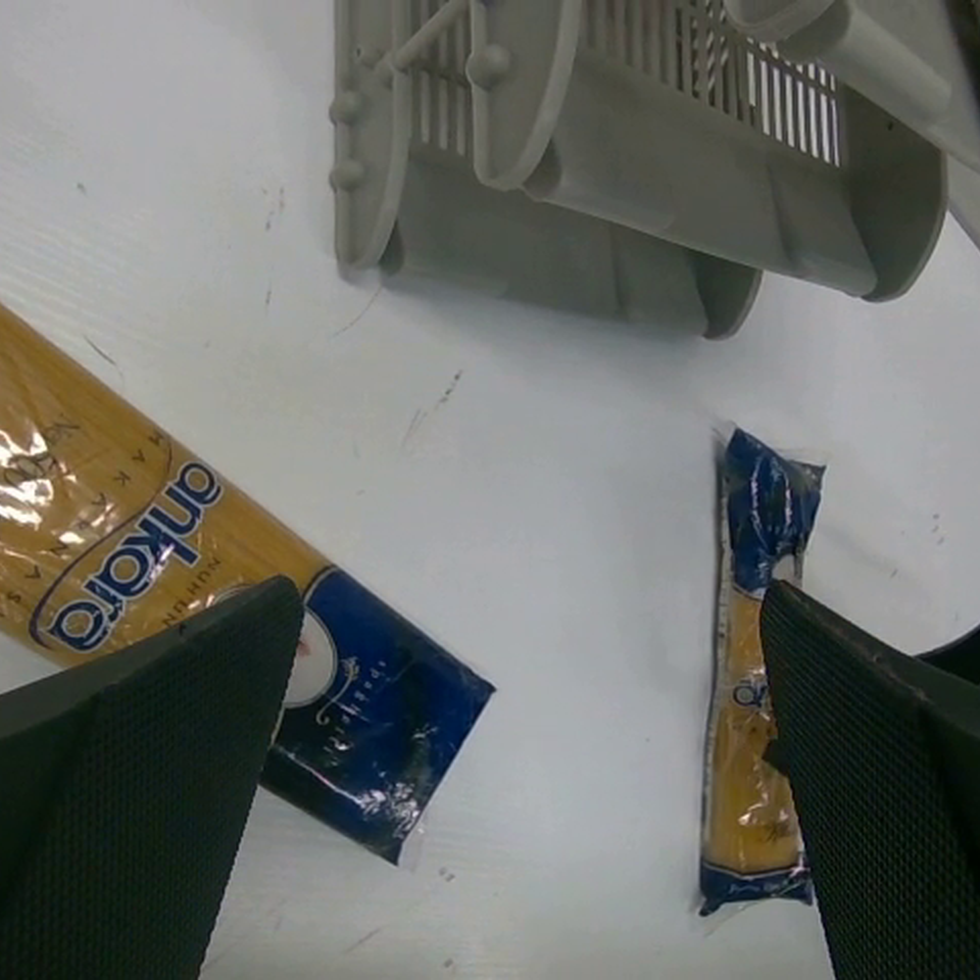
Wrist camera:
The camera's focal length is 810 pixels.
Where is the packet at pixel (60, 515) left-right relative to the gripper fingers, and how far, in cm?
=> Probably 15.4 cm to the left.
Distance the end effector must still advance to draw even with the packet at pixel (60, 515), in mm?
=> Around 74 mm to go.
